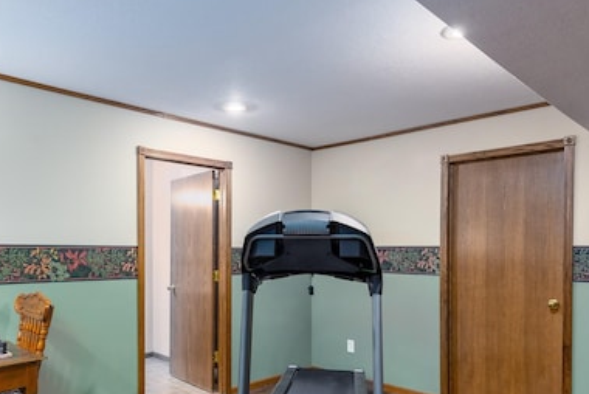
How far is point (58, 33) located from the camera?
230 cm

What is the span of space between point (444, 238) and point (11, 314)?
3.25 m

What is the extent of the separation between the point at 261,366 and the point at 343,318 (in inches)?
36.4

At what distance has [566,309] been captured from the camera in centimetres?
340

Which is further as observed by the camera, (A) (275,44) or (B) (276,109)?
(B) (276,109)

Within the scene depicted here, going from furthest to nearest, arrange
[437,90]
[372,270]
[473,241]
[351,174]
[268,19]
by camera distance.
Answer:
1. [351,174]
2. [473,241]
3. [437,90]
4. [372,270]
5. [268,19]

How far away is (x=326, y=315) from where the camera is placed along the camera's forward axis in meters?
4.71

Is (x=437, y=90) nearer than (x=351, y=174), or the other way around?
(x=437, y=90)

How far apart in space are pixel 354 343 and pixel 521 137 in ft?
7.41

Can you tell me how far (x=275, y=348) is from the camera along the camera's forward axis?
14.5 feet

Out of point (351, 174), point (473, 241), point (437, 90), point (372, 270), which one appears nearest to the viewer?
point (372, 270)

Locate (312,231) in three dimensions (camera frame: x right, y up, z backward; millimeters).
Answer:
(90, -198, -2604)

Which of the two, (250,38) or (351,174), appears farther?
(351,174)

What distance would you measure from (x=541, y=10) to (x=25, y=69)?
103 inches

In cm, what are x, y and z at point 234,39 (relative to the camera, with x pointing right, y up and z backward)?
(-31, 78, -242)

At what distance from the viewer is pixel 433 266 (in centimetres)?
406

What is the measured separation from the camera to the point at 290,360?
4.57 metres

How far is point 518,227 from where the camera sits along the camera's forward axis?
3.71 meters

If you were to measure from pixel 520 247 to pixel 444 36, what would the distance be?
1947 millimetres

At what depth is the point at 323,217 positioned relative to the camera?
261cm

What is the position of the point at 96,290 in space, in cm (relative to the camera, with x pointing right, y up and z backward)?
(-139, -66, -314)

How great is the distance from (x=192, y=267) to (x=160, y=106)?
1.55m

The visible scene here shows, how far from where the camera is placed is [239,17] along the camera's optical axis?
221 cm
